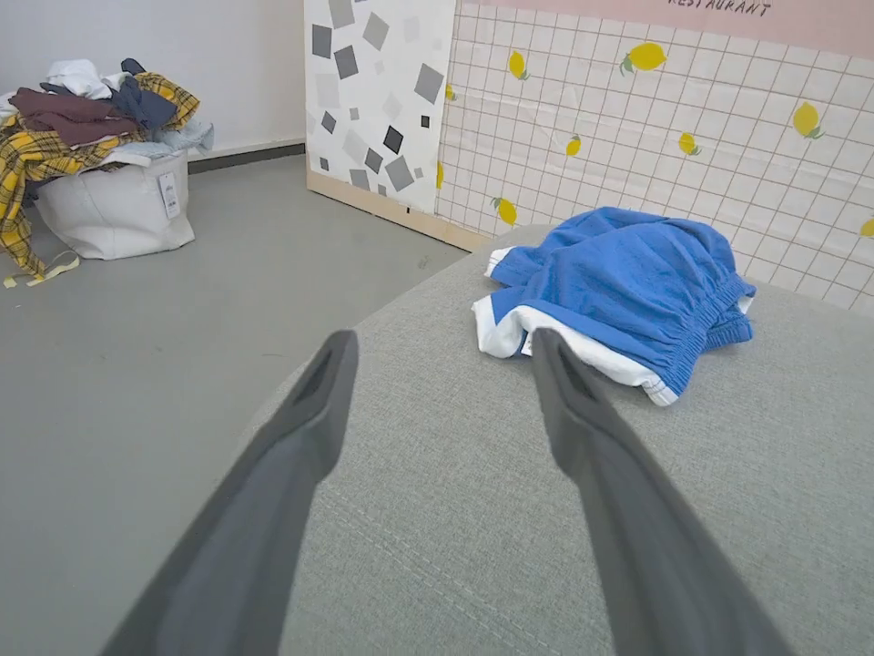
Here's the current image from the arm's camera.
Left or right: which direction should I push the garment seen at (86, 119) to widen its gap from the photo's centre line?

Left.

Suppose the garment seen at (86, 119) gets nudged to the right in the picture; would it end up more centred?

Yes.

